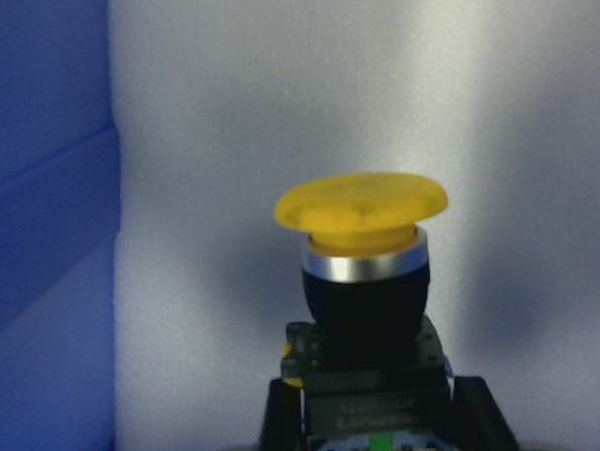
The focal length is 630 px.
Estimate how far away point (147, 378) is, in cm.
20.7
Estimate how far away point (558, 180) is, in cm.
18.3
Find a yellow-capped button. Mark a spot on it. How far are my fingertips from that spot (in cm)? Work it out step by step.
Where the fingertips would meet: pixel (376, 413), depth: about 16.0 cm
Yellow-capped button: pixel (362, 215), depth: about 14.2 cm
Ahead = object depth - fingertip depth = 14.2 - 16.0 = -1.8 cm
Right of the fingertips: about -0.5 cm
Down from the fingertips: about -5.1 cm
Straight-line distance = sqrt(ahead^2 + right^2 + down^2) = sqrt((-1.8)^2 + (-0.5)^2 + (-5.1)^2) = 5.4 cm
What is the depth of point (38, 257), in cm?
14.6
